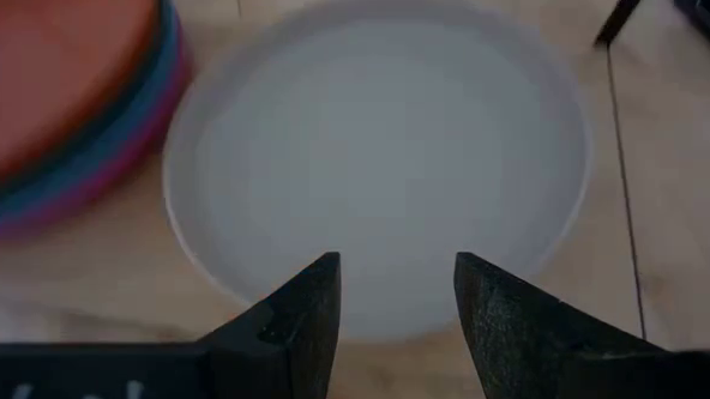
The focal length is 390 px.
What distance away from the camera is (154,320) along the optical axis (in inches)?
7.20

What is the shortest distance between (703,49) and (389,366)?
331 millimetres

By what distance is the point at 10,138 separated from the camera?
6.98 inches

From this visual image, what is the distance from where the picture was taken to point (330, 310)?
0.09m

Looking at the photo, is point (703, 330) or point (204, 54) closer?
point (703, 330)

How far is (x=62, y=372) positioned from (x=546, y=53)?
0.844 feet

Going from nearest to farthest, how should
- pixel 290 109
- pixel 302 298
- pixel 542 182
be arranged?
pixel 302 298 → pixel 542 182 → pixel 290 109

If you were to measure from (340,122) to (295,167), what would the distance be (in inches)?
1.44

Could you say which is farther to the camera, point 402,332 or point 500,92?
point 500,92

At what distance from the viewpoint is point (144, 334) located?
180 mm

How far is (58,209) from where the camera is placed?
0.646 ft

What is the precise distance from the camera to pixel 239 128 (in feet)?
0.74

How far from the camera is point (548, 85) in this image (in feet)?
0.72

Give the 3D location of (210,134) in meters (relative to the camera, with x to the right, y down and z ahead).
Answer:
(-0.082, -0.037, 0.224)

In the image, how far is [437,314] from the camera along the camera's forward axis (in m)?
0.17

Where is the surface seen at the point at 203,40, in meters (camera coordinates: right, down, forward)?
(-0.105, -0.111, 0.274)

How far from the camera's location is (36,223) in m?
0.20

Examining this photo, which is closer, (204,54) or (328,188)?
(328,188)

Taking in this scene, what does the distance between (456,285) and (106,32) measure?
0.22m

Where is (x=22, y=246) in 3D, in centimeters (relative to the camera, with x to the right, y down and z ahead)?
(-17.4, 2.5, 20.8)

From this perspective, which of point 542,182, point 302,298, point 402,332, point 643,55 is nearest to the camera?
point 302,298

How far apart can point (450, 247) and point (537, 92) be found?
4.20 inches

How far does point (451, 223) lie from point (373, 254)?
43mm
